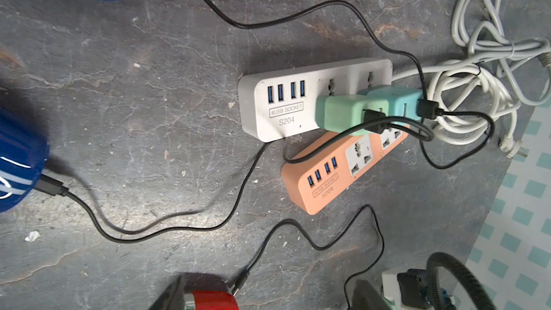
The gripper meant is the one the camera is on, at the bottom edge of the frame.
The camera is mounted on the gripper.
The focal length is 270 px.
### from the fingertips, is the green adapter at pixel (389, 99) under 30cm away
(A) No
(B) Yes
B

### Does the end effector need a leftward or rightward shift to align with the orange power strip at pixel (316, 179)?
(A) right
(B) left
A

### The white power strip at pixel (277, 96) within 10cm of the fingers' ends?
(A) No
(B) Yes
A

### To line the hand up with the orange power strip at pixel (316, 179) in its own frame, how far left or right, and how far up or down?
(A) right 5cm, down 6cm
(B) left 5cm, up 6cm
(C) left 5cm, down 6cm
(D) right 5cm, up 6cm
A

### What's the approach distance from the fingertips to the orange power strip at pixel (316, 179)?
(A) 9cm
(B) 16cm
B

